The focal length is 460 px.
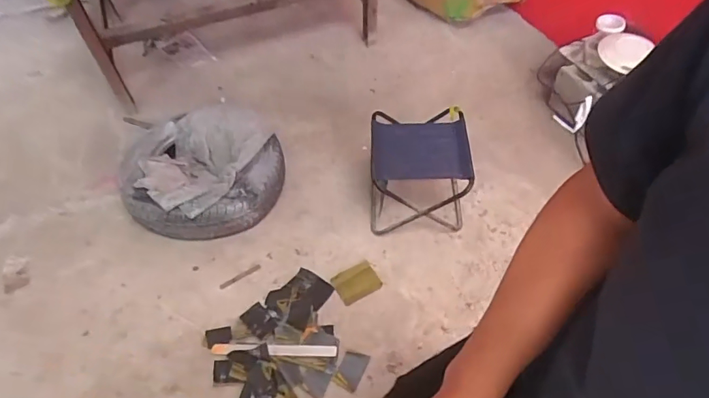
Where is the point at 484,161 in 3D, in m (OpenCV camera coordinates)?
(0.523, -0.151, 1.861)

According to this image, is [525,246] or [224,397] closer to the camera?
[525,246]

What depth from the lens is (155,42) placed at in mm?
2244

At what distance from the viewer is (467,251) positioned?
5.051 ft

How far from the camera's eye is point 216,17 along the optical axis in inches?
75.76

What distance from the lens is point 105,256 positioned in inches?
60.10

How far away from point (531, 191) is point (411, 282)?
0.580 m

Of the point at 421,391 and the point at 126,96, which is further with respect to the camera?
the point at 126,96

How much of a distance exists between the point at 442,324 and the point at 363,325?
0.234m

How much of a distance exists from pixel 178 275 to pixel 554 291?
1353mm

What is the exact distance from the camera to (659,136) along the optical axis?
0.794 ft

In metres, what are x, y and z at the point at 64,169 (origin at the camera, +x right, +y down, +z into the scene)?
(-1.080, -0.111, 1.728)

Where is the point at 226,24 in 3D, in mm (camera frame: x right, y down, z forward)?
(-597, -812, 2156)

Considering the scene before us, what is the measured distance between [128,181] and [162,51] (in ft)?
2.790

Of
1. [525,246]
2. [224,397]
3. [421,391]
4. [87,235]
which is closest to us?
[525,246]

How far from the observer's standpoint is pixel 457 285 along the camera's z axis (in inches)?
57.17

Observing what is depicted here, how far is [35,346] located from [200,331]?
46.4cm

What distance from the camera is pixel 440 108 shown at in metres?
2.389

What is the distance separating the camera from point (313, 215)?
166.4 centimetres

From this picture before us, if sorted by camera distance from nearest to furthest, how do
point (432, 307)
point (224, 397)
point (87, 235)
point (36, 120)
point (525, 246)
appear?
point (525, 246) → point (224, 397) → point (432, 307) → point (87, 235) → point (36, 120)

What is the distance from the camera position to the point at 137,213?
146.5 cm

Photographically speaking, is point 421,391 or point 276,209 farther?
point 276,209

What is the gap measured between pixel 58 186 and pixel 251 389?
106.4cm
